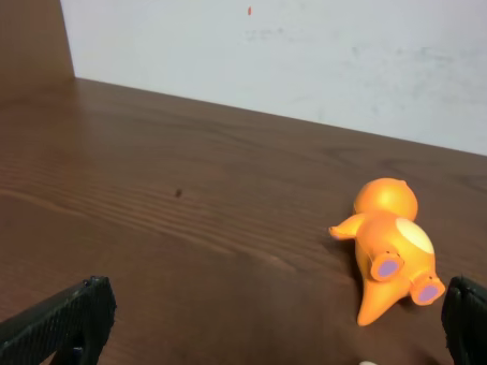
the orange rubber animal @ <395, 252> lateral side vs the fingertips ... right
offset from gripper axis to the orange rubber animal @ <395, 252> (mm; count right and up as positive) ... (95, -101)
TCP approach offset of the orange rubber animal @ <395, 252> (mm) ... 143
